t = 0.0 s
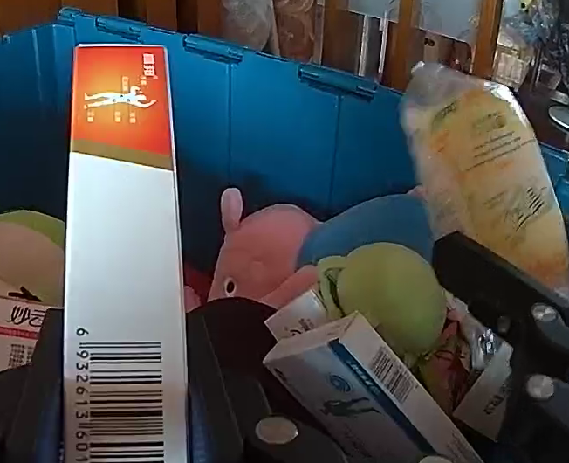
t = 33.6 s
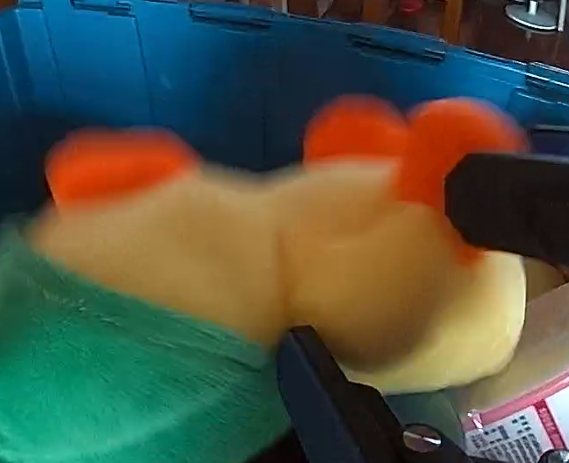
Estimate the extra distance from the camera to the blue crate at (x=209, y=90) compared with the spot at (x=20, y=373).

28.5 centimeters

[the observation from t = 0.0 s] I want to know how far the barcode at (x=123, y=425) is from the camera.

8.8 centimeters

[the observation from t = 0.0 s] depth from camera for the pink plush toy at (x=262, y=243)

37.5 centimeters

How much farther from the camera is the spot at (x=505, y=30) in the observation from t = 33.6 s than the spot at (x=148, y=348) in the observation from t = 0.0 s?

284.9 centimeters

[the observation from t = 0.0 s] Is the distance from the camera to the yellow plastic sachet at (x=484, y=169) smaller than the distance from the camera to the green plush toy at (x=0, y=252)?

Yes

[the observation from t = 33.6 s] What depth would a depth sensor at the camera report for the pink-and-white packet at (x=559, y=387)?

15.4 centimeters

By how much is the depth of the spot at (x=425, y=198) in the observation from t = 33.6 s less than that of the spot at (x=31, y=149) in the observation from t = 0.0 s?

41.2 centimeters

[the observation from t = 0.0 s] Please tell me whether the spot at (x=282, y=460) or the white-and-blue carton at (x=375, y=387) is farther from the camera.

The white-and-blue carton at (x=375, y=387)

